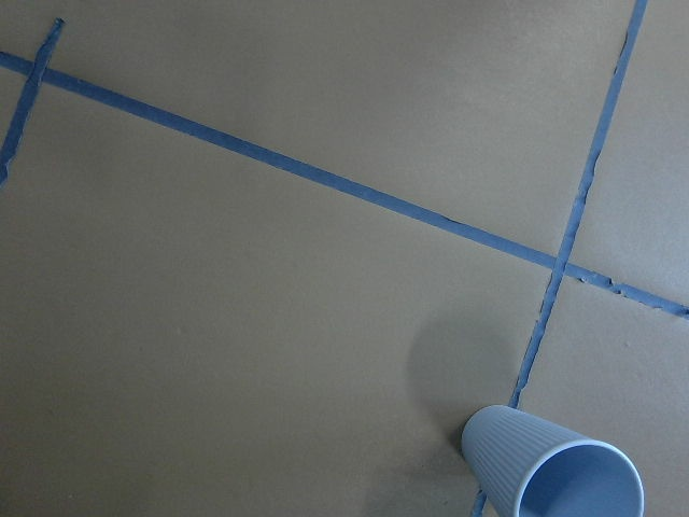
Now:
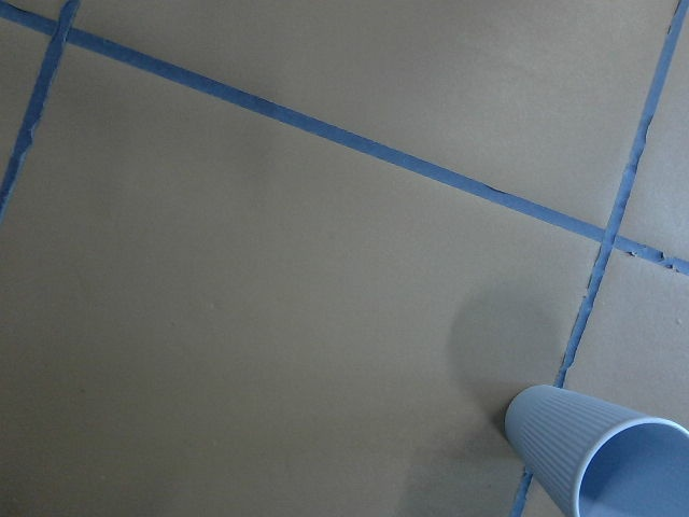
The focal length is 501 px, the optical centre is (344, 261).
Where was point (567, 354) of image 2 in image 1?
[521, 376]
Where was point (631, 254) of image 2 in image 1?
[581, 281]
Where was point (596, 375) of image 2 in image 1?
[549, 395]
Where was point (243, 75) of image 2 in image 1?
[211, 113]
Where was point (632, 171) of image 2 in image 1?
[581, 203]
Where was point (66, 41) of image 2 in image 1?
[41, 80]
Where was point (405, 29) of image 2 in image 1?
[365, 70]
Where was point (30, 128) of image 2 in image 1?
[6, 163]
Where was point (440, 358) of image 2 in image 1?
[399, 380]
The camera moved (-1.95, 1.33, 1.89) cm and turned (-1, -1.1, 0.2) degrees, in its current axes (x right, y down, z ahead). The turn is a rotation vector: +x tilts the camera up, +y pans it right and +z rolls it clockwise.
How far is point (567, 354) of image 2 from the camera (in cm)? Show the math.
Same point in image 1: (521, 376)
Lens distortion: small
With the camera's turn undone = (521, 376) rotated by (1, 1.1, -0.2) degrees = (532, 367)
Parallax in x = 532 - 567 = -35 px
Pixels from centre = 532 - 344 = 188 px
Depth = (focal length * move right - pixels from centre * move ahead) / parallax = (501 * (-1.95) - 188 * 1.89) / (-35) = (-976.95 - 355.32) / (-35) = -1332.27 / (-35) = 38.1 cm
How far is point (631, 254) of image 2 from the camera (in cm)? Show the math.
Same point in image 1: (581, 281)
Lens distortion: small
With the camera's turn undone = (581, 281) rotated by (1, 1.1, -0.2) degrees = (593, 272)
Parallax in x = 593 - 631 = -38 px
Pixels from centre = 593 - 344 = 249 px
Depth = (focal length * move right - pixels from centre * move ahead) / parallax = (501 * (-1.95) - 249 * 1.89) / (-38) = (-976.95 - 470.61) / (-38) = -1447.56 / (-38) = 38.1 cm
